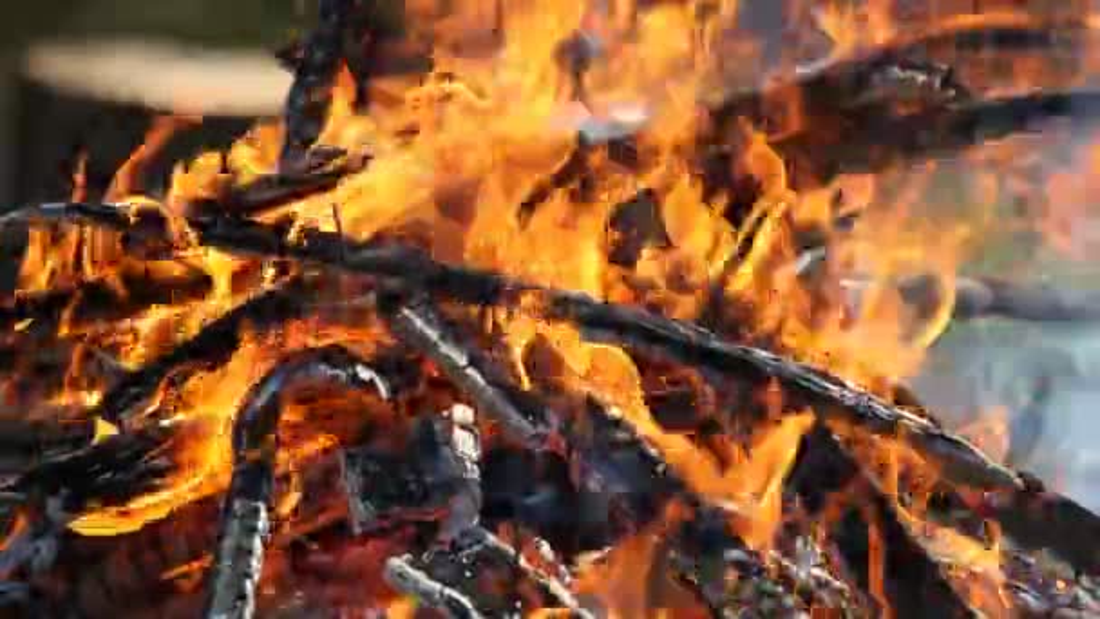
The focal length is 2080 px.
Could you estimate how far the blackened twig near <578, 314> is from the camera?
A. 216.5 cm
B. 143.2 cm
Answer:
B. 143.2 cm
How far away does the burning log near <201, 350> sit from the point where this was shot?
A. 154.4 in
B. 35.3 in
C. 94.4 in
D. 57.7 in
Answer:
D. 57.7 in
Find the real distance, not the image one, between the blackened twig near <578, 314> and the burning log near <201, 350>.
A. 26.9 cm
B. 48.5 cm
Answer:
A. 26.9 cm
